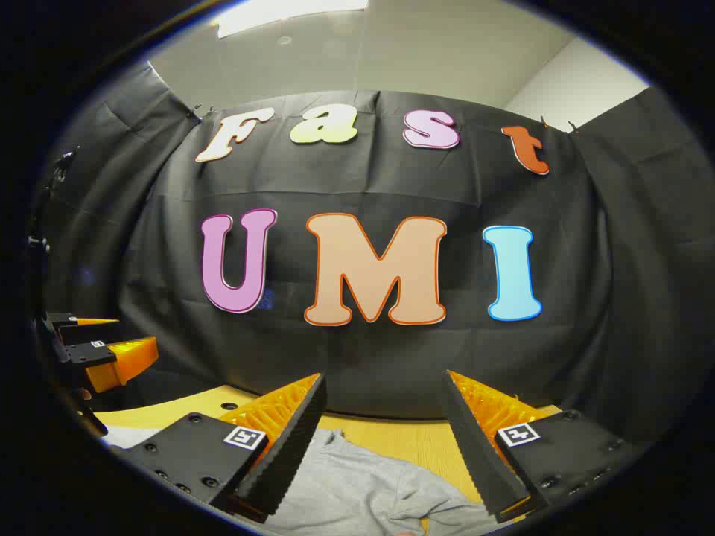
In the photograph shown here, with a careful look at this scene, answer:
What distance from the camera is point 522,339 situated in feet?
1.719

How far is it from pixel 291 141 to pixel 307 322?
2.228ft

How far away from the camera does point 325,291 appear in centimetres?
63.1

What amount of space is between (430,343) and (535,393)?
414mm

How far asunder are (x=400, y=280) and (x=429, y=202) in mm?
266

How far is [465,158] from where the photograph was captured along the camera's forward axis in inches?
25.83

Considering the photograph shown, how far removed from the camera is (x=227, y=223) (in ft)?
2.143

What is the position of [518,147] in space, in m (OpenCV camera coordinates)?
(0.590, -0.535, 0.647)

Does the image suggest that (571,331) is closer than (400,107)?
Yes

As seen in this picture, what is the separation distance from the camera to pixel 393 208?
2.128ft

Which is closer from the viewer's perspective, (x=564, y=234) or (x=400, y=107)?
(x=564, y=234)

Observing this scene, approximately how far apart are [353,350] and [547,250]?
0.674 m

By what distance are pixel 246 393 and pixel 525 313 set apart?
0.903m

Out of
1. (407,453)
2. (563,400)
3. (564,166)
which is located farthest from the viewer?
(564,166)

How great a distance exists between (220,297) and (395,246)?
0.537 m

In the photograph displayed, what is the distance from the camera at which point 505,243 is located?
593 millimetres

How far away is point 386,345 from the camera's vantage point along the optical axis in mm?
592

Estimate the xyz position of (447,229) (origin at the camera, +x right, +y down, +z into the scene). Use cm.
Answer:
(24.7, -12.3, 62.3)

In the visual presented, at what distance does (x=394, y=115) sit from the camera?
72.2cm

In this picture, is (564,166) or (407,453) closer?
(407,453)

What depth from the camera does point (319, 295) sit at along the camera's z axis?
630 mm

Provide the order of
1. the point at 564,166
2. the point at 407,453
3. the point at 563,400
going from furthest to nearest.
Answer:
the point at 564,166, the point at 563,400, the point at 407,453

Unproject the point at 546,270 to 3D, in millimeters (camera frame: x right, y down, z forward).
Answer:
(560, 5, 555)
